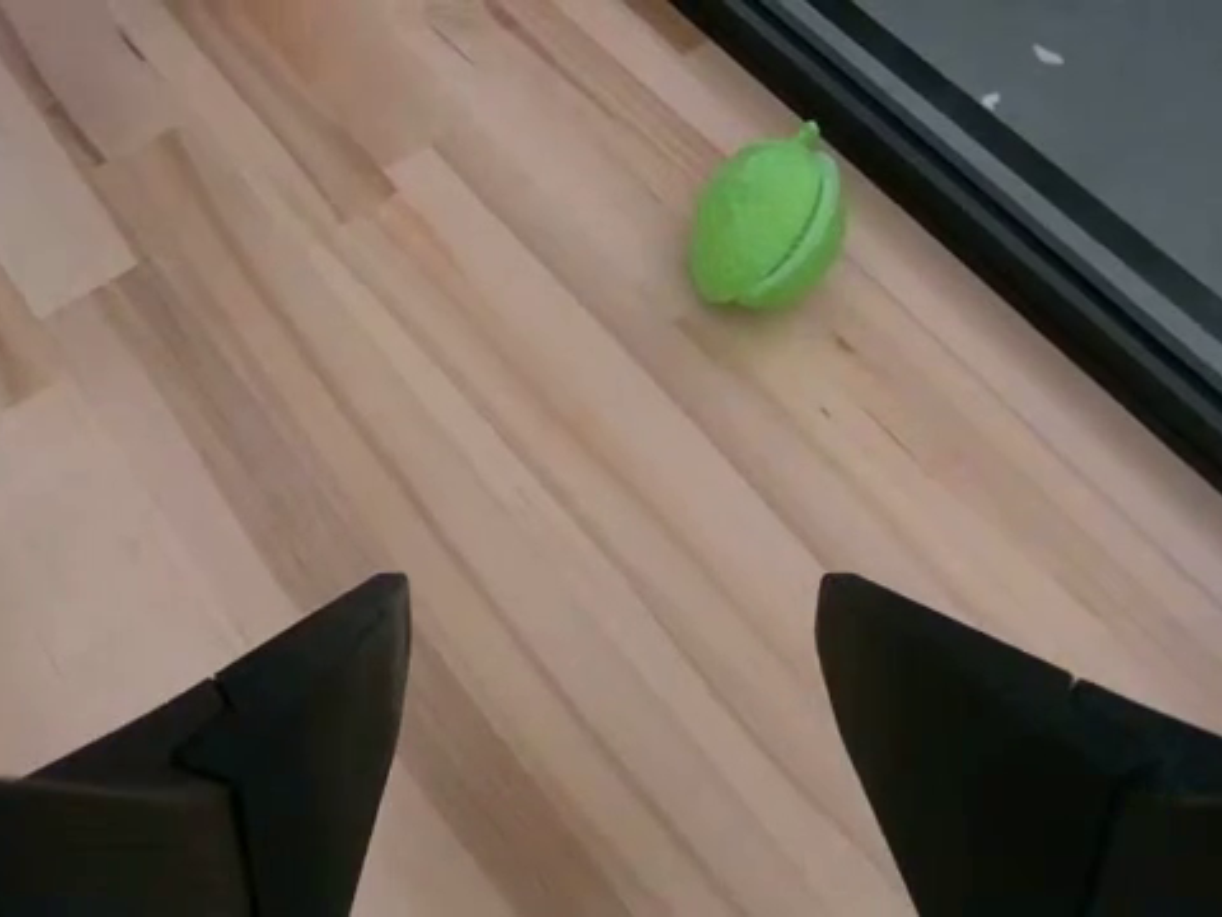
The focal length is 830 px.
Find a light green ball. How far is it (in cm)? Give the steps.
Position in the image: (765, 227)
Endpoints: (688, 259), (840, 194)
Apparent span = √((840 − 688)² + (259 − 194)²) = 165 px
True span ≈ 5.5 cm
Depth = focal length × true span / apparent span = 830 × 5.5 / 165 = 27.7 cm
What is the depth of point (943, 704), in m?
0.079
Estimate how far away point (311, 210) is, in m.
0.321
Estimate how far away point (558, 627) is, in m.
0.263
